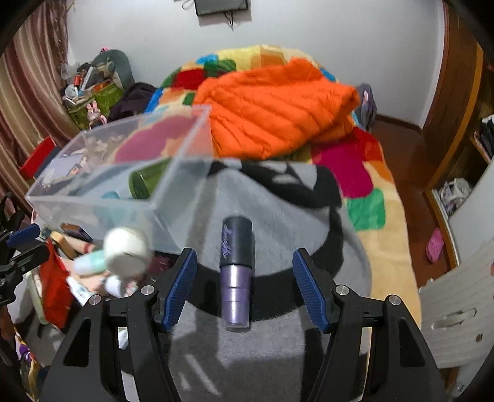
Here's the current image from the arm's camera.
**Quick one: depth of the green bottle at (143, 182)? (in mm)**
It's roughly 151 mm from the lens.

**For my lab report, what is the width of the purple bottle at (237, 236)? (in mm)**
Somewhere near 23 mm.

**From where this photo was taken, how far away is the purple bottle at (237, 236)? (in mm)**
I'd say 146 mm.

